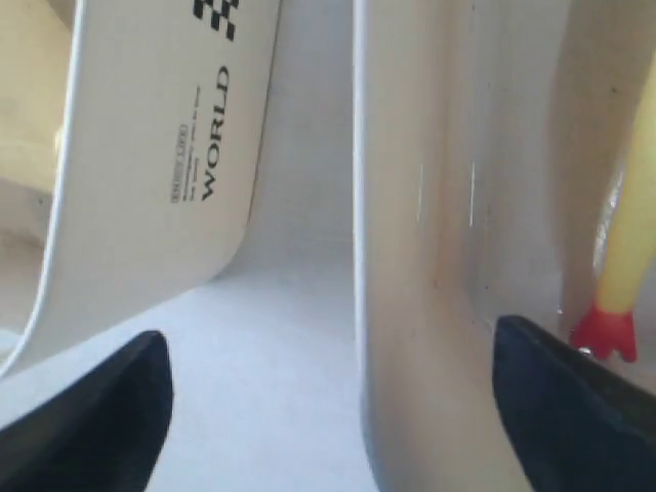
The scene depth at the point at (69, 473) is 7.7 cm.
Between the point at (555, 432) and the point at (356, 443), the one lying at greater depth is the point at (356, 443).
As the crow flies, the point at (518, 387) to the point at (555, 432) is 1.4 cm.
Looking through the camera, the point at (524, 392) is about 10.4 cm away.
Judging by eye, the point at (289, 113) is 27.3 cm from the camera.
The z-distance from the camera to the point at (510, 148) is 23.9 cm.
Measured point to point, the point at (524, 392) and the point at (289, 113) are 20.3 cm apart.
The point at (518, 387) is at a depth of 10.7 cm.
